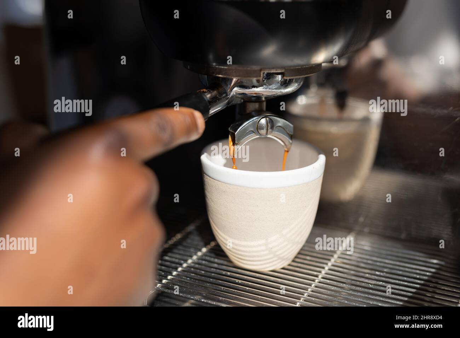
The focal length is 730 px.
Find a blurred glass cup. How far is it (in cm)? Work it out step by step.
Pixel: (338, 140)
Opposite edges: (317, 92), (359, 188)
Apparent size = sqrt((359 - 317)^2 + (188 - 92)^2) = 105 px
Actual size ≈ 7.7 cm
Depth = focal length * actual size / apparent size = 730 * 7.7 / 105 = 53.5 cm
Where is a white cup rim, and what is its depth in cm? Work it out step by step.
Pixel: (263, 176)
Opposite edges: (202, 170), (322, 173)
Apparent size = sqrt((322 - 202)^2 + (173 - 170)^2) = 120 px
Actual size ≈ 7.2 cm
Depth = focal length * actual size / apparent size = 730 * 7.2 / 120 = 43.8 cm
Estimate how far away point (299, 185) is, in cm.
44.4
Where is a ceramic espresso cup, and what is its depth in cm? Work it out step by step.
Pixel: (262, 200)
Opposite edges: (253, 269), (270, 139)
Apparent size = sqrt((270 - 253)^2 + (269 - 139)^2) = 131 px
Actual size ≈ 8.2 cm
Depth = focal length * actual size / apparent size = 730 * 8.2 / 131 = 45.7 cm
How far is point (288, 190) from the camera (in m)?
0.442
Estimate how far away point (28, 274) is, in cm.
33.0
